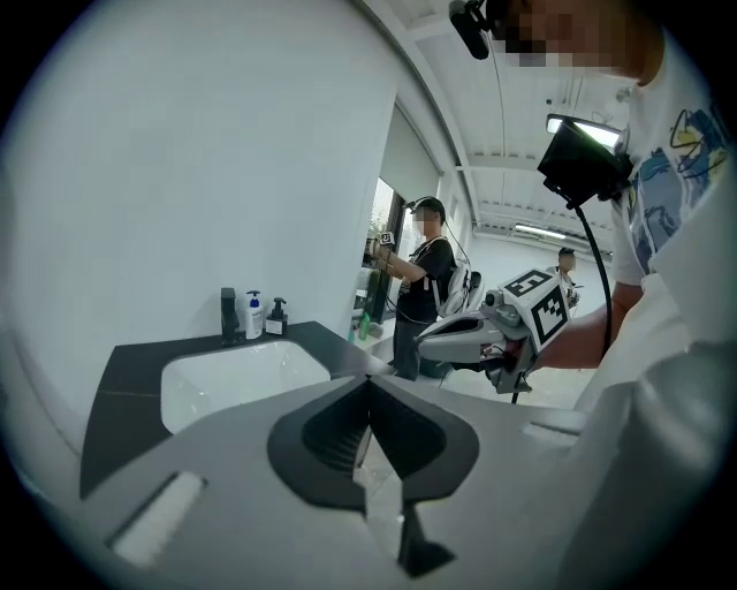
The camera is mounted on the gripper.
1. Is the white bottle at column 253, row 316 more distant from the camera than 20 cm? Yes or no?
yes
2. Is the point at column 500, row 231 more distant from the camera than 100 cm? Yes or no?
yes
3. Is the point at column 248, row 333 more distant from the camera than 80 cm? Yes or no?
no
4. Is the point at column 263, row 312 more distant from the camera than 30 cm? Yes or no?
yes
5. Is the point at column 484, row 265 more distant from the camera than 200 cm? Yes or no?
yes
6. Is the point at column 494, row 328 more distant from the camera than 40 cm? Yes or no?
no
